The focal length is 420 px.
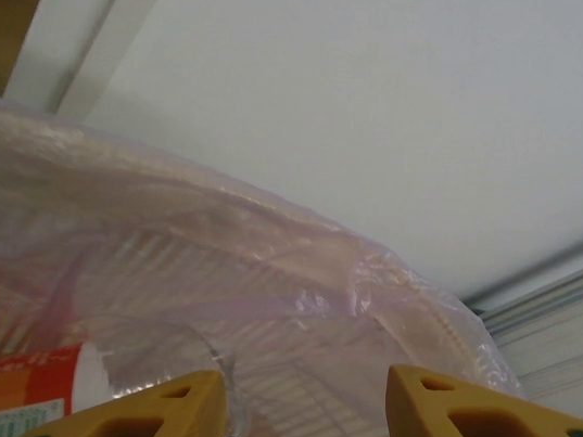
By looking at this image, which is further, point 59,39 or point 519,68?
point 519,68

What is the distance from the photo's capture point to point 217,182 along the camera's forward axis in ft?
0.366

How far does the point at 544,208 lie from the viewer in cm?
70.8

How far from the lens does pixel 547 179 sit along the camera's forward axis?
0.632 meters

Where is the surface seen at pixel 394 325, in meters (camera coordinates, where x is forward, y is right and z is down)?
(0.155, 0.038, 0.040)

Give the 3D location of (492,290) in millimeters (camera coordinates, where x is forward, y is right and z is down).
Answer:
(972, 469, 167)

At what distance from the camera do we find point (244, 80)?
0.390 metres

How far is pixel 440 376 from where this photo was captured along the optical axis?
0.081m

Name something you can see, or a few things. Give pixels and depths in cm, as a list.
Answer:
- bin liner (315,286): 14.8 cm
- orange label (10,400): 11.3 cm

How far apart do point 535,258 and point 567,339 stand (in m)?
0.175

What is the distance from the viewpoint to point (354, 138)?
0.479 meters

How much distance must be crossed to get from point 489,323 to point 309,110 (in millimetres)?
778

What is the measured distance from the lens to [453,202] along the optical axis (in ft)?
2.076

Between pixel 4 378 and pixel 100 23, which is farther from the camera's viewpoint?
pixel 100 23

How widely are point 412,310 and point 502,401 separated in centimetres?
8.3

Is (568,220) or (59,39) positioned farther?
(568,220)

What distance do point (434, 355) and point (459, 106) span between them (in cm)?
38.5

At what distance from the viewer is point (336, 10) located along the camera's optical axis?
1.151 feet
